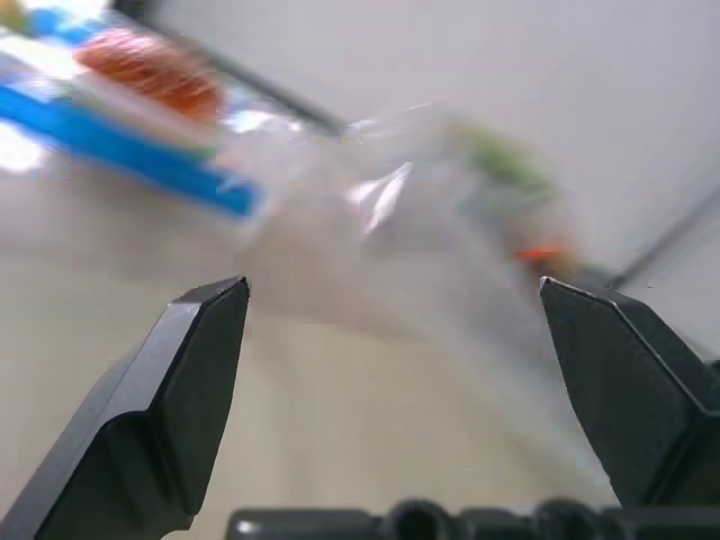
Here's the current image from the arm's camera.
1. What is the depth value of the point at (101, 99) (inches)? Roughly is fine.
8 in from the camera.
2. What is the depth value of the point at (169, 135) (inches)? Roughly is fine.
8 in from the camera.
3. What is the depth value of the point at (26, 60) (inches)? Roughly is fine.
8 in from the camera.
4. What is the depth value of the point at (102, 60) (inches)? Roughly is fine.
8 in from the camera.
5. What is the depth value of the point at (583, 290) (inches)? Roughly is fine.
3 in from the camera.
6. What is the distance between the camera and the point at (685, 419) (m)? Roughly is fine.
The point at (685, 419) sits about 0.06 m away.
